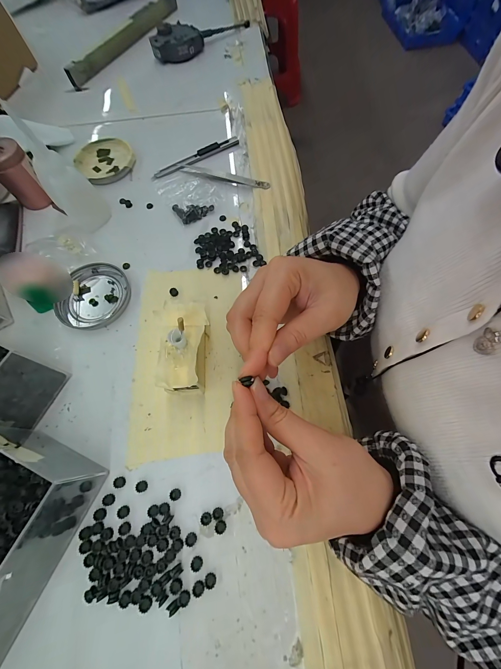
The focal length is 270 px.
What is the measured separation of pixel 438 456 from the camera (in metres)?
0.171

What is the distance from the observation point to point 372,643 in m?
0.184

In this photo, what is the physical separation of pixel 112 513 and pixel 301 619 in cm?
16.4

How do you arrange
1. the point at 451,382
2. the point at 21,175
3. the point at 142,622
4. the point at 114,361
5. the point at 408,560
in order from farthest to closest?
the point at 21,175 → the point at 114,361 → the point at 142,622 → the point at 451,382 → the point at 408,560

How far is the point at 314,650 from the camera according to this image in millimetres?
186

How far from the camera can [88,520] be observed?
219mm

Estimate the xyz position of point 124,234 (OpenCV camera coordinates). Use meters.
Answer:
(-0.155, -0.122, 0.330)

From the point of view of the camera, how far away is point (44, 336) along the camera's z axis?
11.31 inches

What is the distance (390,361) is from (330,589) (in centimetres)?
17.3

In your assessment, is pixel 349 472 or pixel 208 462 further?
pixel 208 462

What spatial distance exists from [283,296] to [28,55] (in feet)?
2.244

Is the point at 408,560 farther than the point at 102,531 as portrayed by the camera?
No

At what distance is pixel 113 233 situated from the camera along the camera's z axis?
12.99 inches

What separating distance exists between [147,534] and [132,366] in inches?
5.68

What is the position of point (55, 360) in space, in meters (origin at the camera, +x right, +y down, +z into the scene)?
(-0.198, 0.026, 0.273)

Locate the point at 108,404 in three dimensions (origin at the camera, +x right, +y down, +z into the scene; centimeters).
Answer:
(-13.6, 6.6, 25.7)

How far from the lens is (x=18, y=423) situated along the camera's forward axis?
0.789ft

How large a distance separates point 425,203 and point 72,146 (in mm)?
478

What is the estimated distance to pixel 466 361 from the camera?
16.3 centimetres

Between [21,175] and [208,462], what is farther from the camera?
[21,175]

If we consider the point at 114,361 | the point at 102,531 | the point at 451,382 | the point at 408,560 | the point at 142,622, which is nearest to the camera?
the point at 408,560

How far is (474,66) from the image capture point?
167.9 cm

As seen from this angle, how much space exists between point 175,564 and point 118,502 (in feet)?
0.219
